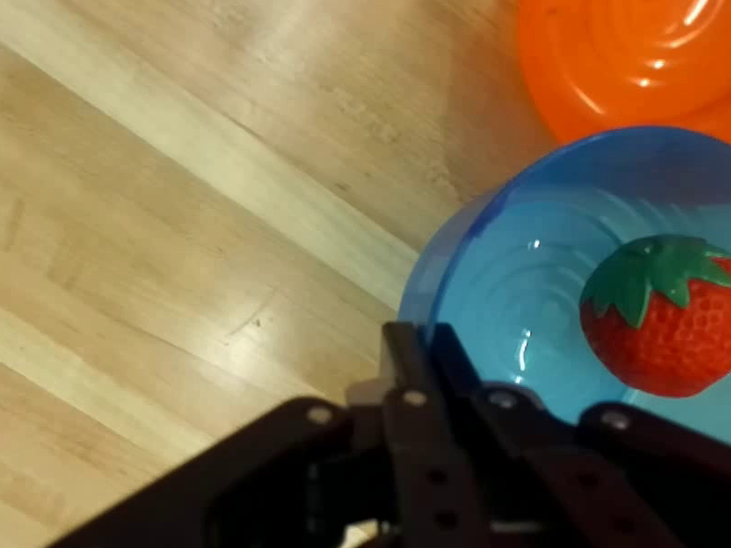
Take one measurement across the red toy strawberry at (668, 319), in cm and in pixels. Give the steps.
Physical span ≈ 4.5 cm
Edge pixels: (668, 235), (668, 395)
Apparent span = 395 - 235 = 160 px
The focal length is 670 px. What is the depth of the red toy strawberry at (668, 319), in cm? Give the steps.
Depth = focal length * physical span / apparent span = 670 * 4.5 / 160 = 18.8 cm
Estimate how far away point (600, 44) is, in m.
0.236
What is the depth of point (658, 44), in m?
0.235
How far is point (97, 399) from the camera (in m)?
0.330
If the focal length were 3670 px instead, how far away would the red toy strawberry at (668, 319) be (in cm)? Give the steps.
Depth = focal length * physical span / apparent span = 3670 * 4.5 / 160 = 103.2 cm
